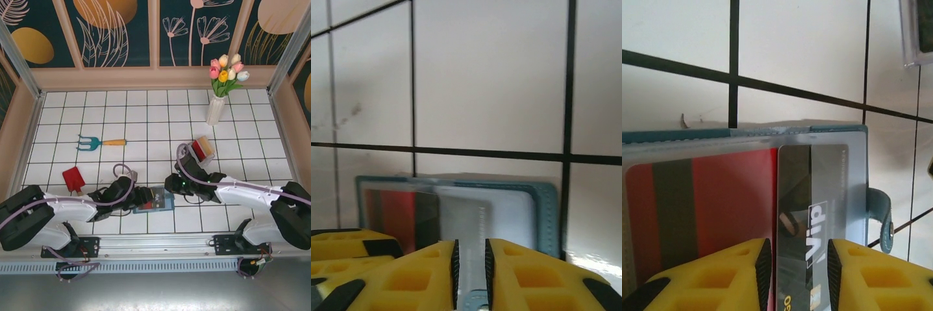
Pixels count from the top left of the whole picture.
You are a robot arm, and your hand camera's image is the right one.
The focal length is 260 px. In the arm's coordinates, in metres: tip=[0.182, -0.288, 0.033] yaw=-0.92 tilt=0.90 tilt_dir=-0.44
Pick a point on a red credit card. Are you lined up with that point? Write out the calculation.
Red credit card: pixel (719, 194)
Spot straight below the gripper: (770, 238)
Error right in the picture ~ -0.022 m
Error up in the picture ~ 0.022 m
Picture right, in the arm's axes = (cos(yaw), sin(yaw)) = (cos(-0.92), sin(-0.92)) = (0.606, -0.796)
Picture up, in the arm's axes = (-sin(yaw), cos(yaw)) = (0.796, 0.606)
Move = error right * picture right + error up * picture up = -0.022 * (0.606, -0.796) + 0.022 * (0.796, 0.606) = (0.004, 0.031) m
Goal = tip + move = (0.182, -0.288) + (0.004, 0.031) = (0.186, -0.257) m
Length of the move = sqrt(0.004**2 + 0.031**2) = 0.031 m
Lined up (within 0.02 m)? 0.031 >= 0.02, so no
